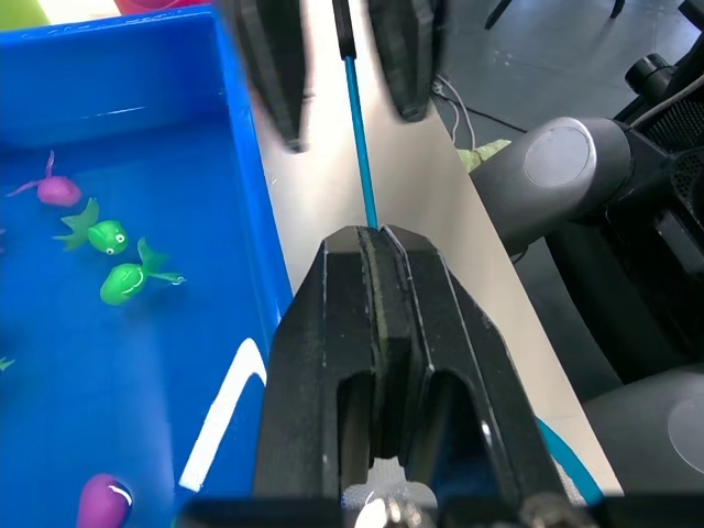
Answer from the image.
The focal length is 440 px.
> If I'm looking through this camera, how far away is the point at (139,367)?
Around 19.7 cm.
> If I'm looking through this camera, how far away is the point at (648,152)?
Around 38.0 cm.
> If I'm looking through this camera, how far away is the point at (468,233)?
Around 26.1 cm.
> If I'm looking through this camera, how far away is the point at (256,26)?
Around 9.0 cm.
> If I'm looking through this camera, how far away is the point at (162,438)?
Around 18.4 cm.
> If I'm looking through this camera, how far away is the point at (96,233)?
Around 22.1 cm.
